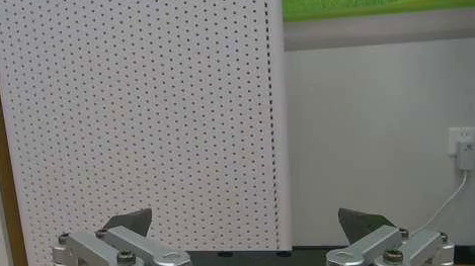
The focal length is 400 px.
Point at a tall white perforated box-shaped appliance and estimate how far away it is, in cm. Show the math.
Position in the image: (134, 79)
Edges: (2, 102), (281, 54)
Apparent size = √((281 − 2)² + (102 − 54)²) = 283 px
Actual size ≈ 53.7 cm
Distance from the camera = focal length × actual size ÷ apparent size = 400 × 53.7 ÷ 283 = 75.9 cm
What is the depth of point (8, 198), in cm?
85.5
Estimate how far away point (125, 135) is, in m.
0.744
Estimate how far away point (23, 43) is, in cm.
73.3
